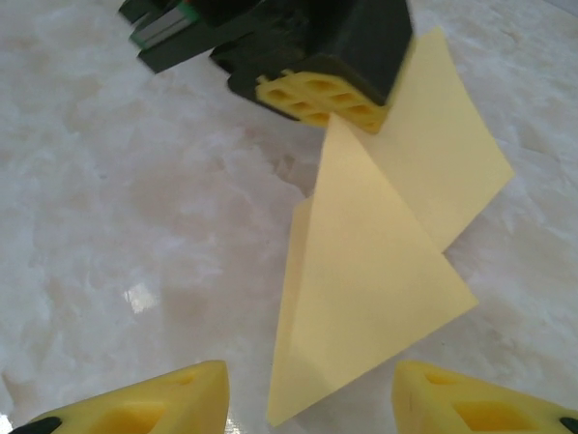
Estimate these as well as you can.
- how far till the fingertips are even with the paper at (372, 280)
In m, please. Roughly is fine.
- The paper at (372, 280) is 0.05 m ahead.
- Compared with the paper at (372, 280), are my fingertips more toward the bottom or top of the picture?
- The fingertips are closer to the bottom edge than the paper at (372, 280).
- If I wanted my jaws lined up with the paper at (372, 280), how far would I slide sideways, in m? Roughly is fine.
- It comes to 0.02 m to the right.
